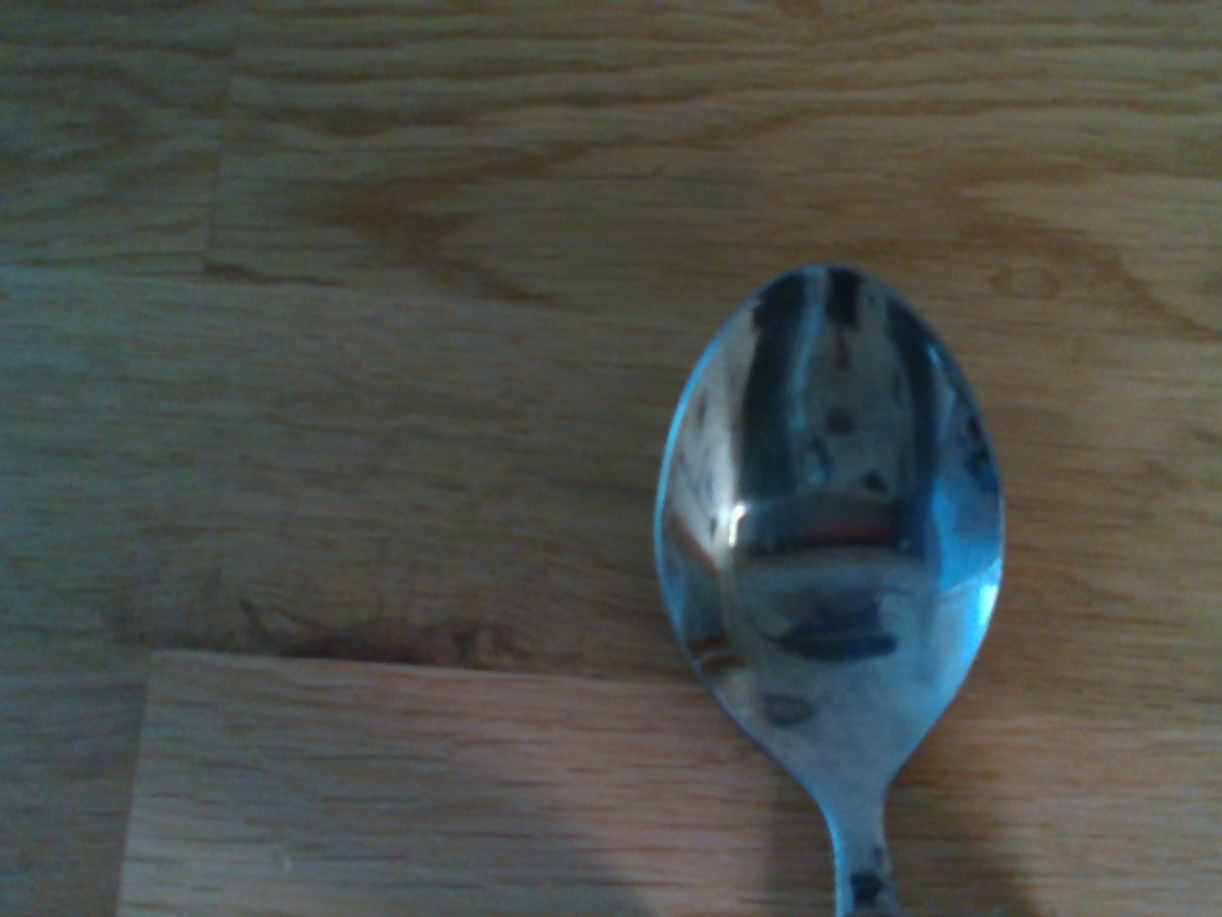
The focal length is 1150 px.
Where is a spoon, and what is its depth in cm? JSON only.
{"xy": [829, 526], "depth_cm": 12.3}
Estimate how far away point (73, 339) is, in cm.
15.2
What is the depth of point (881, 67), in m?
0.157
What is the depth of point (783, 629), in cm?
12.6
